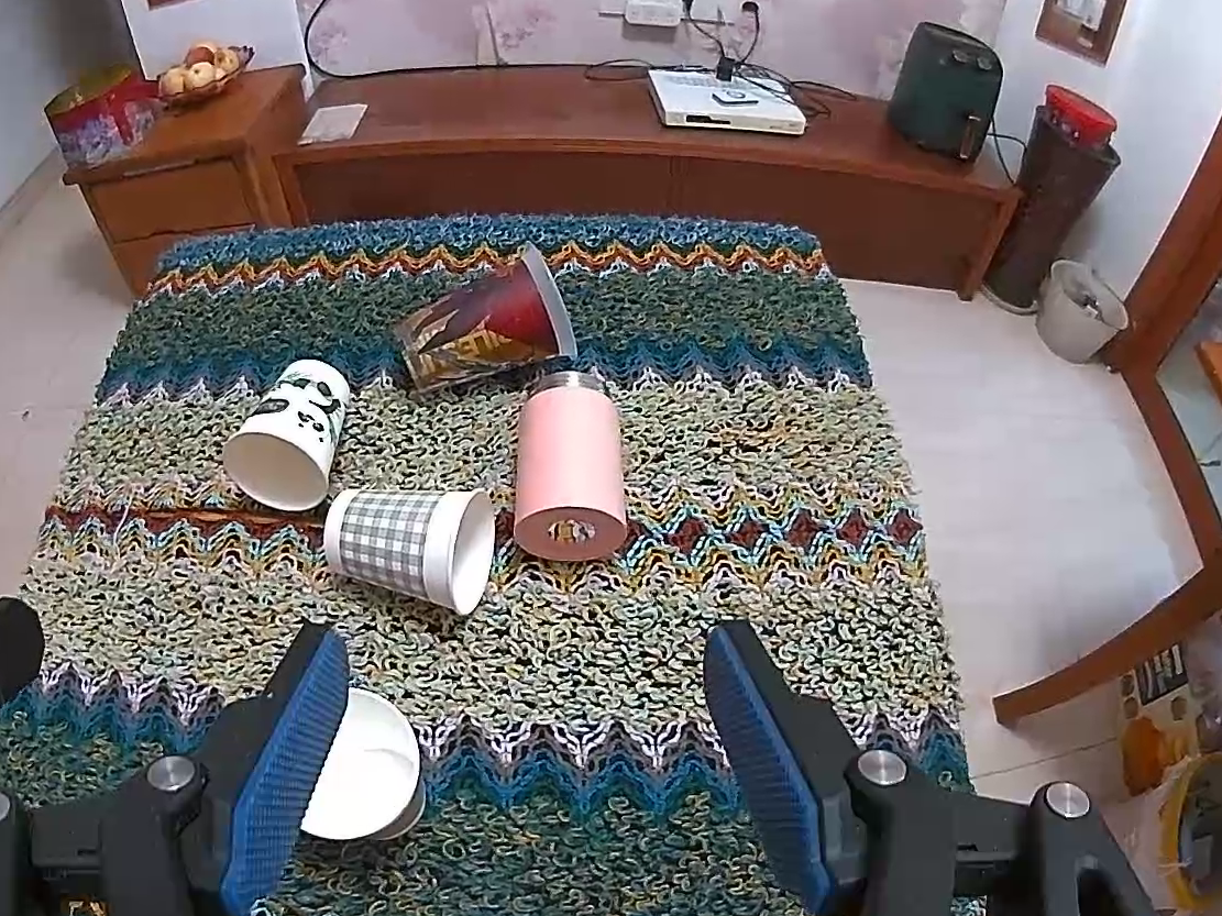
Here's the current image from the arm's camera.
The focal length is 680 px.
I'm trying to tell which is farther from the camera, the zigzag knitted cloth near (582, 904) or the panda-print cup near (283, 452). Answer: the panda-print cup
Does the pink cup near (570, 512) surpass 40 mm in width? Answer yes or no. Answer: yes
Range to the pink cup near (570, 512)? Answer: 14.7 in
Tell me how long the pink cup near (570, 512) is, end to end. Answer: 4.6 in
